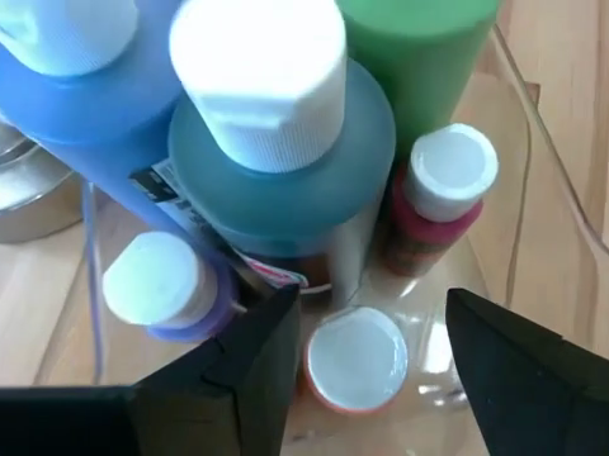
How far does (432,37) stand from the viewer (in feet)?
0.317

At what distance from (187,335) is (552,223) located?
0.197m

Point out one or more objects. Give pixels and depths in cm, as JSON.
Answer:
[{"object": "teal bottle", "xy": [277, 165], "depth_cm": 7.7}, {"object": "small red bottle", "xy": [437, 208], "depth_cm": 12.9}]

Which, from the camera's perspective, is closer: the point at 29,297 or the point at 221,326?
the point at 221,326

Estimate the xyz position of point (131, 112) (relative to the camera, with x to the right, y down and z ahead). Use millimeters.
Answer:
(-38, -25, 93)

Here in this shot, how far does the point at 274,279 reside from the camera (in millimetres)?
125

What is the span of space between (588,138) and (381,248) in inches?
5.63

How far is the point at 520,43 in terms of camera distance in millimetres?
254

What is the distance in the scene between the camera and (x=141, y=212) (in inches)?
5.29

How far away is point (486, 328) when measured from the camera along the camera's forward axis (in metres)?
0.080

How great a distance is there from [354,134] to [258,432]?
0.193 ft

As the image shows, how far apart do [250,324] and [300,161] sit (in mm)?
33

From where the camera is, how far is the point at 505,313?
84mm

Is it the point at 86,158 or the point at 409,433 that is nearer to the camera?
the point at 86,158

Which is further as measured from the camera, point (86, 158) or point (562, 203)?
point (562, 203)

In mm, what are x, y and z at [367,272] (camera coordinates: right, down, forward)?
(34, 24, 217)

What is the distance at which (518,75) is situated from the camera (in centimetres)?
24.7

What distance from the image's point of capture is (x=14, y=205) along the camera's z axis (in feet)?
0.692
